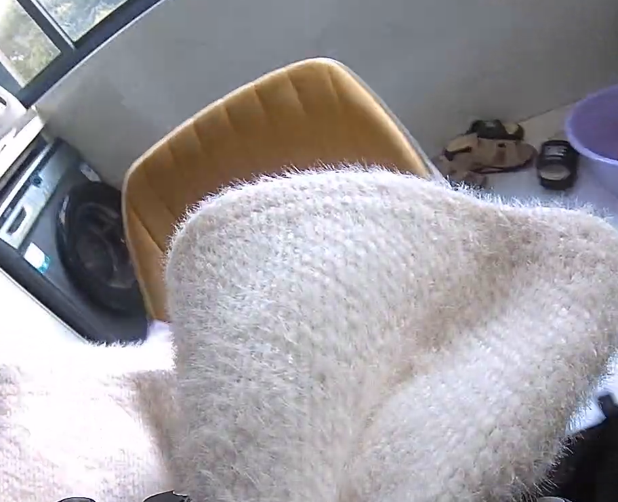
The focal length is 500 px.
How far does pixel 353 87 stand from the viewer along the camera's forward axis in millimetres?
669

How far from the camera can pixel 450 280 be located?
3.43 inches

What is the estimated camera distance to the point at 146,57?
5.153ft

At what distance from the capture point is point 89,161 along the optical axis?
1.75m

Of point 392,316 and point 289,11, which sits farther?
point 289,11

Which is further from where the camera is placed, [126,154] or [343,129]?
[126,154]

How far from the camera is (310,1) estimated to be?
1.48 metres

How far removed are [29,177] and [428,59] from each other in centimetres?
133.7

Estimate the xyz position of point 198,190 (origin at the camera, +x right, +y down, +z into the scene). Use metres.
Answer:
(-0.160, -0.092, 0.727)

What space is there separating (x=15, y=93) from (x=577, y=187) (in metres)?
2.11

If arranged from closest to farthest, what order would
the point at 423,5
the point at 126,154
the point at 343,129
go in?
the point at 343,129 → the point at 423,5 → the point at 126,154

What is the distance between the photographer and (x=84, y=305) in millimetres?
1393

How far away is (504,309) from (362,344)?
0.03 meters

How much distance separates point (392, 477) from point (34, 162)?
5.584 feet

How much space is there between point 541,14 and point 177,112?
1.29m

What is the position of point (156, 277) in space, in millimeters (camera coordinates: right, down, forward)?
(-236, 36, 759)

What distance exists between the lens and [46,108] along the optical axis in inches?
64.36

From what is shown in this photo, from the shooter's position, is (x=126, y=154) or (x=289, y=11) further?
(x=126, y=154)

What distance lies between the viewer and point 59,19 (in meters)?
1.64

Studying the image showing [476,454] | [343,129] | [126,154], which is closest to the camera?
[476,454]

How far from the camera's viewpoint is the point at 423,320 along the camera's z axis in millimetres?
86

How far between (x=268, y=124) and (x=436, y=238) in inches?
24.93

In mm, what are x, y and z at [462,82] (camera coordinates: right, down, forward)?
(521, -599, 1627)
